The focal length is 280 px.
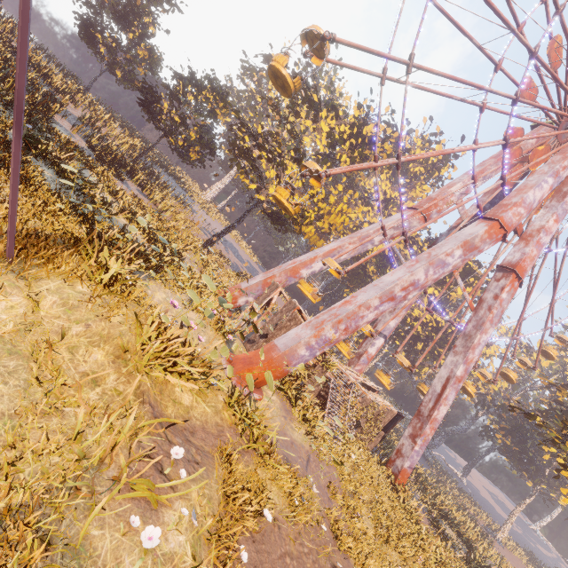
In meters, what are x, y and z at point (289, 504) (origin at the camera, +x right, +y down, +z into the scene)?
(0.15, 5.61, 7.23)

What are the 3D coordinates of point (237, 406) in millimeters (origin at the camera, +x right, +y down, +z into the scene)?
(-1415, 3733, 8625)

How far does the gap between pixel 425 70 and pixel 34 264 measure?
1802cm

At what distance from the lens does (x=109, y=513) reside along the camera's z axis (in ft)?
11.9

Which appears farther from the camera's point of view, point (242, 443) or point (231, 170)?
point (231, 170)

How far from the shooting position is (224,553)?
4617 millimetres

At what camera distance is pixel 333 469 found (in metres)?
12.7

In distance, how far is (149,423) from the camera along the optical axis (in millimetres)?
5402

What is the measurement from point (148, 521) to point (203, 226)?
3444 cm

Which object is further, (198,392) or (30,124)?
(30,124)

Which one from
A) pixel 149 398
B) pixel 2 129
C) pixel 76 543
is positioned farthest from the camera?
pixel 2 129

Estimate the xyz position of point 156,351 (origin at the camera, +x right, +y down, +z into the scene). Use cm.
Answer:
(-326, 174, 726)

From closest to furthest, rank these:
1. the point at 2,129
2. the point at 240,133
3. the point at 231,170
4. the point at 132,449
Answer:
the point at 132,449, the point at 2,129, the point at 240,133, the point at 231,170

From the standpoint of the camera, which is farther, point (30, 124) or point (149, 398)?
point (30, 124)

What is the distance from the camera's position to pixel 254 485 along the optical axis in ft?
23.2

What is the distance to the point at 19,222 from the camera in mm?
7574

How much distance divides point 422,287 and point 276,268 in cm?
984

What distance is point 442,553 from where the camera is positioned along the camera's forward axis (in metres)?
14.4

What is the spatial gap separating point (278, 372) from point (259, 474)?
502cm

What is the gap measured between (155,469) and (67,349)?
10.4ft

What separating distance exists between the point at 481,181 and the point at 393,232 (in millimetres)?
7849

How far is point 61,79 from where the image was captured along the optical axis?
25656 mm

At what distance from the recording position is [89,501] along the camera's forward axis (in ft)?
12.3
